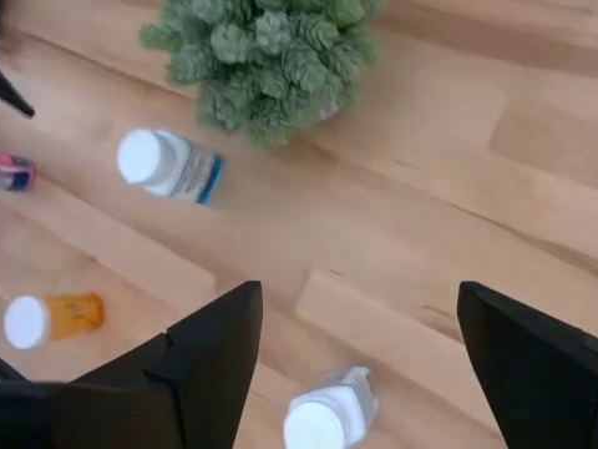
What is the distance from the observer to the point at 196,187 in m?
0.348

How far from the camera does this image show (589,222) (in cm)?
26.6

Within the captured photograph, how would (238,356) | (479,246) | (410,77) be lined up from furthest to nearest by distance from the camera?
(410,77) > (479,246) > (238,356)

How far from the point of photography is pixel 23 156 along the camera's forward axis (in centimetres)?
47.1

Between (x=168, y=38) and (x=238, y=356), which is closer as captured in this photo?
(x=238, y=356)

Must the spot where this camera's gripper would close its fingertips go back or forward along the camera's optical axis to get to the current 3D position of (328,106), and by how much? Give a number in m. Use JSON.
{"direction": "forward", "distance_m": 0.171}

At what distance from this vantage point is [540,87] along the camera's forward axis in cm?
28.5

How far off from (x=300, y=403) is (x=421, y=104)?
0.236 meters

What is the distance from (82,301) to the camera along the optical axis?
1.296 ft

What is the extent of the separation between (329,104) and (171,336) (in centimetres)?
23.2

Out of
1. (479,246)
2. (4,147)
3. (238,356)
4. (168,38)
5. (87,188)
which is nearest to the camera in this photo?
(238,356)

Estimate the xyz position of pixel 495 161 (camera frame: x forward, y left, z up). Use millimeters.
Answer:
(292, -146, 47)

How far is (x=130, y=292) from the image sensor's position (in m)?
0.403

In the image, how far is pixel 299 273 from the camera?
0.341 metres

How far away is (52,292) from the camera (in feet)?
1.441

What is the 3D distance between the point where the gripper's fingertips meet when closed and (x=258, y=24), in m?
0.175

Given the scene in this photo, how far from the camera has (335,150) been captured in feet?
1.110

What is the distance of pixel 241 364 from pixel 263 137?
8.47 inches

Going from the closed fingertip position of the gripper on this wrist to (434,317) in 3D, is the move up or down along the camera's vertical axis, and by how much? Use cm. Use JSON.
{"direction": "down", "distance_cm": 5.1}

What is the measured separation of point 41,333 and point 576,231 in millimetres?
425

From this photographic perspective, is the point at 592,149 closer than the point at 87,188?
Yes

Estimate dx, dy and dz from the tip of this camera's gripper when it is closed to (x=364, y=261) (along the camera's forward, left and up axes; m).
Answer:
(0.214, -0.035, -0.010)

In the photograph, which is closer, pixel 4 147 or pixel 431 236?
pixel 431 236

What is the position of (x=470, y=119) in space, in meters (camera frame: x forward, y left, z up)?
(0.301, -0.131, 0.080)

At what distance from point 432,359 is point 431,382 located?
0.017 metres

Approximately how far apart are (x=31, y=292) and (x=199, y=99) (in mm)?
321

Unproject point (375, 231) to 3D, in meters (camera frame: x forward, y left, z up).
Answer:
(0.321, -0.062, -0.006)
